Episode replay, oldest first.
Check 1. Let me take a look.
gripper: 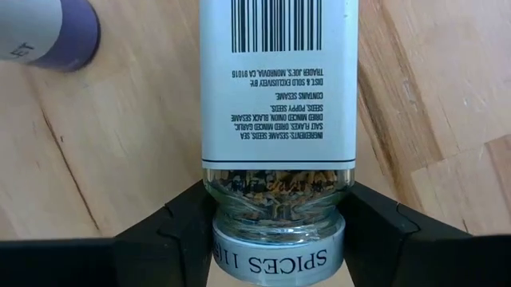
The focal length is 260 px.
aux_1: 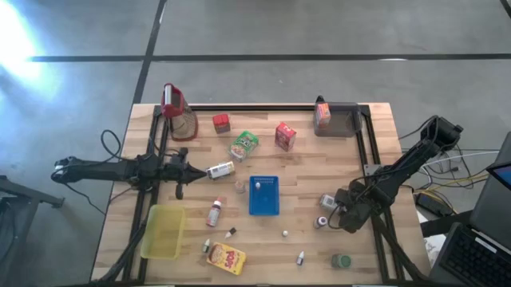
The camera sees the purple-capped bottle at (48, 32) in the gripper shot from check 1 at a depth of 10 centimetres.
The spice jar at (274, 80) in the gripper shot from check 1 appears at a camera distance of 7 centimetres.
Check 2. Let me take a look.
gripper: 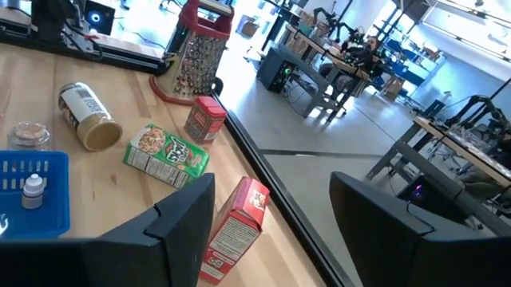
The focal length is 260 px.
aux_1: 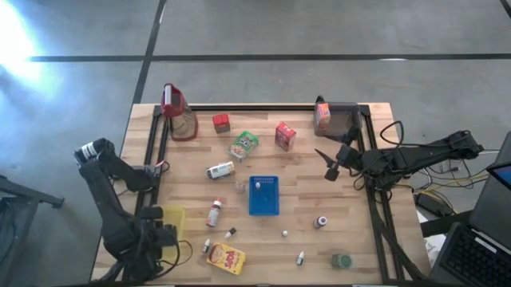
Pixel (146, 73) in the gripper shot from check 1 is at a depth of 11 centimetres.
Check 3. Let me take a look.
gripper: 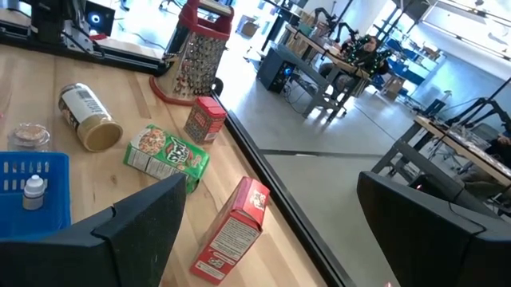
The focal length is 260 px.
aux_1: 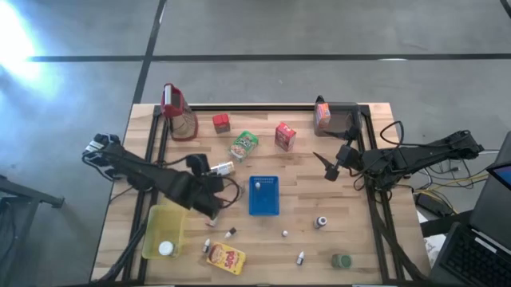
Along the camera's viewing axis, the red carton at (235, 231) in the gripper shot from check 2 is 29 centimetres out.
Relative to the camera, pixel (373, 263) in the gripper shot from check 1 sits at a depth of 7 centimetres.
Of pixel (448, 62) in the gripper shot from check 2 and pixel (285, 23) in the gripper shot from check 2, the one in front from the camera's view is pixel (285, 23) in the gripper shot from check 2.
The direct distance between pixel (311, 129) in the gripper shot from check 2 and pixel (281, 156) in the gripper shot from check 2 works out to 98 centimetres.
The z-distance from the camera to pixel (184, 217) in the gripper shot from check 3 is 40 centimetres.
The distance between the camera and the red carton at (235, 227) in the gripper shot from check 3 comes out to 28 centimetres.
